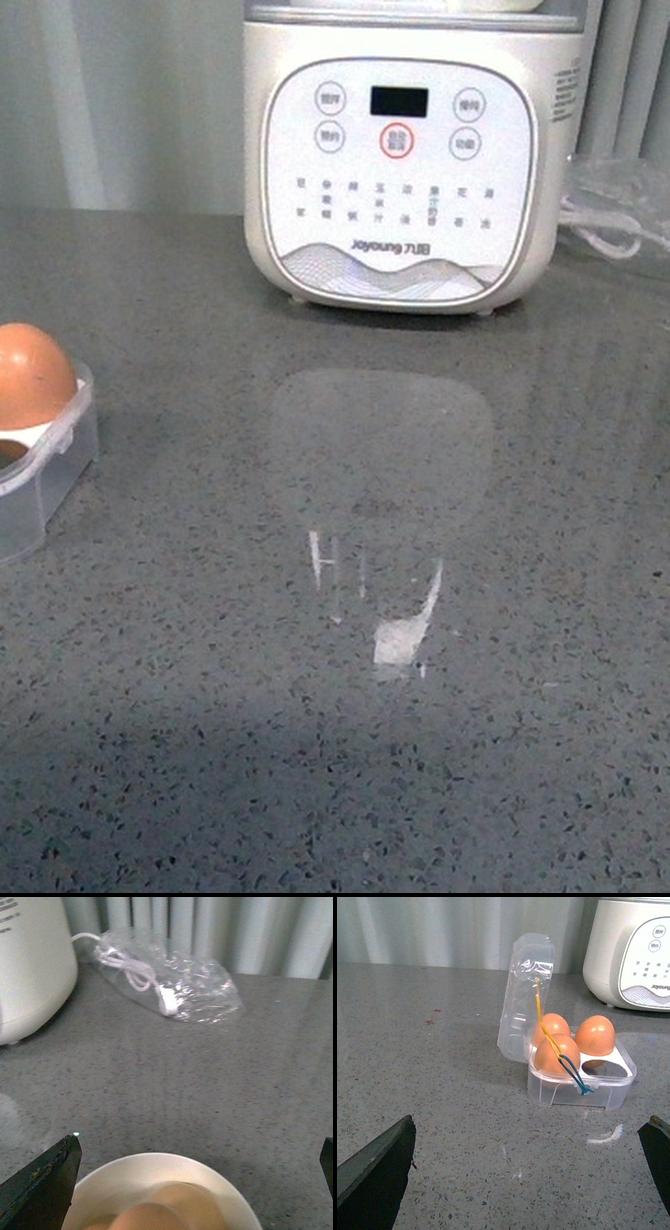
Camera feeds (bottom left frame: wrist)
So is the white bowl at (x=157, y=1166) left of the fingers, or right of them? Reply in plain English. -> Left!
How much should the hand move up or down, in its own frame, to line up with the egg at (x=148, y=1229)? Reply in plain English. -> You need 4.4 centimeters down.
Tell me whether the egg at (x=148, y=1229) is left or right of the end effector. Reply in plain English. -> I'm going with left.
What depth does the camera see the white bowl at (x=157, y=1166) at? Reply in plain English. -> That's 18.4 centimeters.
